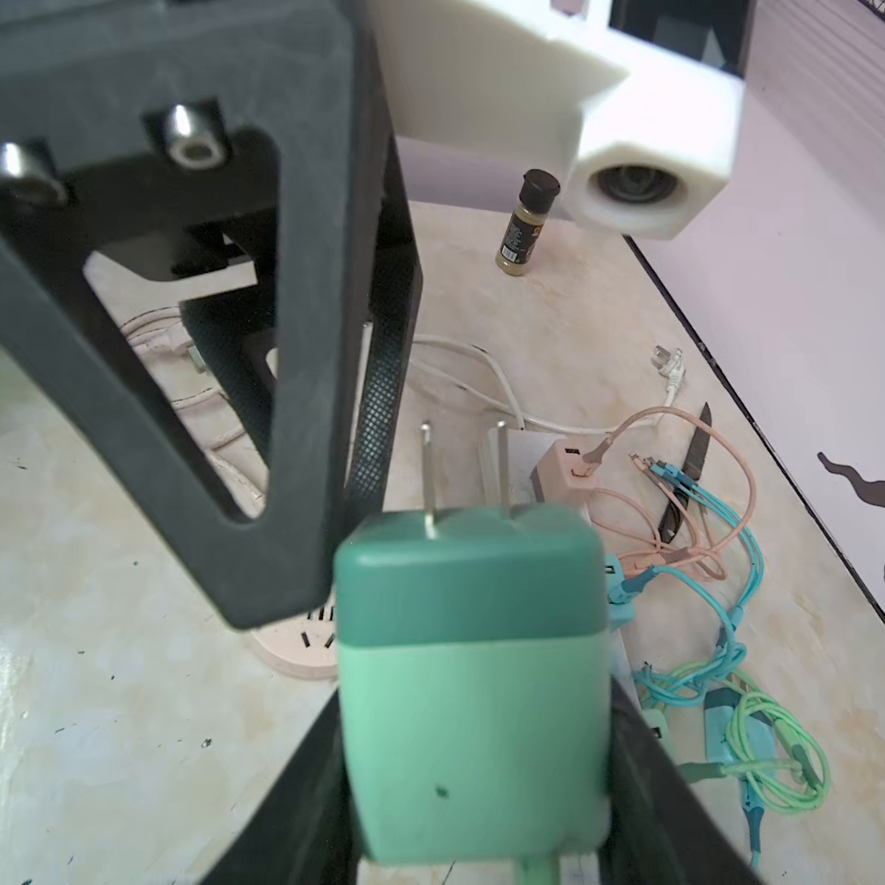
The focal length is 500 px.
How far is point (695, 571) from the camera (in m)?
0.445
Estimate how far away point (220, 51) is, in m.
0.061
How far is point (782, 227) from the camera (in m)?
0.593
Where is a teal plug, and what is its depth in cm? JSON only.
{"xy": [470, 594], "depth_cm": 7.2}
